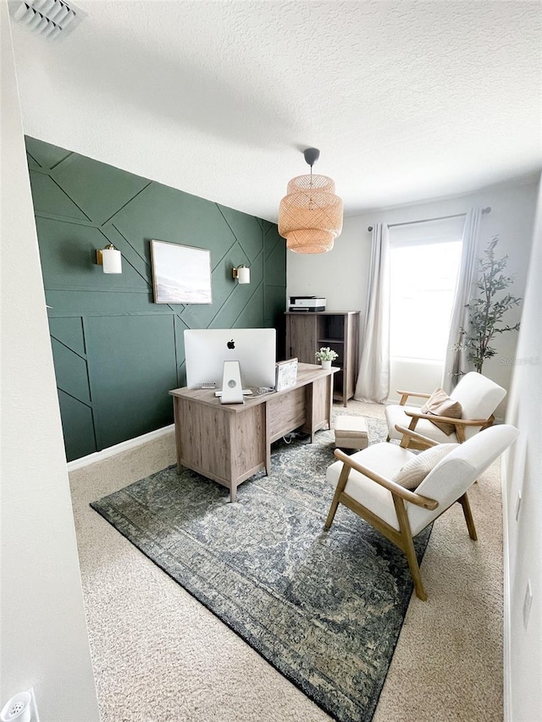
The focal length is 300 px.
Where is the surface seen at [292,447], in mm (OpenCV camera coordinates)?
(220, 879, 3080)

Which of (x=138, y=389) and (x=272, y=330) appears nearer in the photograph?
(x=272, y=330)

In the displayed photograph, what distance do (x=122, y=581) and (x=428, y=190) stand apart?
14.7 feet

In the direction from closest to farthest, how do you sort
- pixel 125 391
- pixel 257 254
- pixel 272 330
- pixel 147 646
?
pixel 147 646 < pixel 272 330 < pixel 125 391 < pixel 257 254

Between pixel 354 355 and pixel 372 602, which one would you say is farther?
pixel 354 355

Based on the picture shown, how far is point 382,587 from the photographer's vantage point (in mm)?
1555

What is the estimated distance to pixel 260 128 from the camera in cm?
219

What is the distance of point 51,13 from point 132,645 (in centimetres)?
278

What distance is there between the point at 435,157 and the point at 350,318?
2.05 metres

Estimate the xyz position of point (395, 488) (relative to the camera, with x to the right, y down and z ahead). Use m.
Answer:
(0.61, 0.63, 1.48)

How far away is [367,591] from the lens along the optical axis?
1.54 metres

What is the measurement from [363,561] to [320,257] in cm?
414

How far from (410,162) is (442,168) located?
395 millimetres

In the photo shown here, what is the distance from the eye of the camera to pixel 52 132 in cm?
224

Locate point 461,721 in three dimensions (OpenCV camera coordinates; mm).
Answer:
(675, 1275, 1070)

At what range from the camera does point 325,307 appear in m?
4.83

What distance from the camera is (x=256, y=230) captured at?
4445 mm

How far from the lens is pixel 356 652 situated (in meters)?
1.27

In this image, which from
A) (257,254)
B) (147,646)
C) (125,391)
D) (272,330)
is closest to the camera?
(147,646)

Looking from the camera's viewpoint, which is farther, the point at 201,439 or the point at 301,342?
the point at 301,342

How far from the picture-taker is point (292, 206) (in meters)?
2.29

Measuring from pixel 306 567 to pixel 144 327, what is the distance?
8.62ft

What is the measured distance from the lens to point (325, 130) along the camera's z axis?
2.22 meters
